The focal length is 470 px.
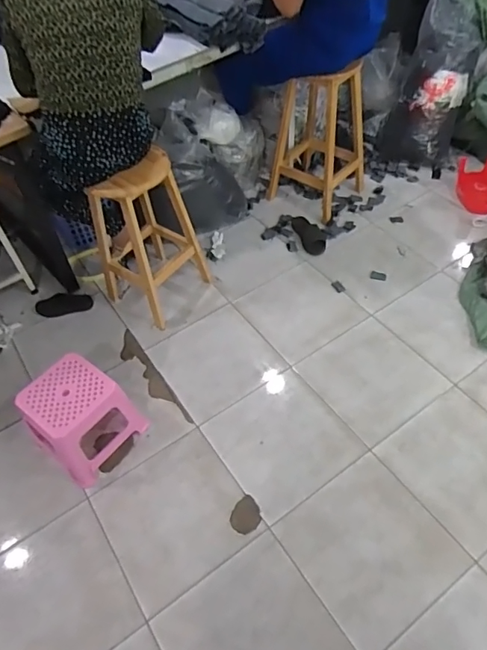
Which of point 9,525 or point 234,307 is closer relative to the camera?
point 9,525

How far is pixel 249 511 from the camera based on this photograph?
4.565 ft

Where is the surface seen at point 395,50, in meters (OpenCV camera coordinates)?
(0.749, -1.352, 2.322)

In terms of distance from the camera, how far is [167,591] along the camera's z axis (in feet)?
4.196

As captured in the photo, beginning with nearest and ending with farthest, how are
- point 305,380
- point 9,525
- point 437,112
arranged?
point 9,525 → point 305,380 → point 437,112

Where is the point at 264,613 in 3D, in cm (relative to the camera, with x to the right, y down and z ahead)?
(5.4, 76.2, 124.4)

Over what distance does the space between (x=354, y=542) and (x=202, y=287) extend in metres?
1.116

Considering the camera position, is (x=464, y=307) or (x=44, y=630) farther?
(x=464, y=307)

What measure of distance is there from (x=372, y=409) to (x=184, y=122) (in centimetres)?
137.2

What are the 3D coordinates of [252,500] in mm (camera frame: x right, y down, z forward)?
(26, 526, 1415)

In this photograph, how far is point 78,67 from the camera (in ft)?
3.911

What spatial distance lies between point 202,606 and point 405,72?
2.563 metres

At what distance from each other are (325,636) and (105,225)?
1423mm

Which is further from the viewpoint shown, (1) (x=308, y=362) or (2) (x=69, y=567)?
(1) (x=308, y=362)

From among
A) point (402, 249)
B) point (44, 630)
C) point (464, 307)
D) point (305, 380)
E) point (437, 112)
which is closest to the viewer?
point (44, 630)

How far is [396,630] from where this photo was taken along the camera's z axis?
120.6 cm

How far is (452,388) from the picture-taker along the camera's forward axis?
5.233 ft

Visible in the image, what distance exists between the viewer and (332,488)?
55.78 inches

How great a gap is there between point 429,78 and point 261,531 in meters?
2.123

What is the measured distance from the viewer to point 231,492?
4.697ft

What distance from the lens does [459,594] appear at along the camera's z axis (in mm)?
1243

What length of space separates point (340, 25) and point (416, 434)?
55.87 inches

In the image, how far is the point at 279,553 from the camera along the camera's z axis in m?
1.320
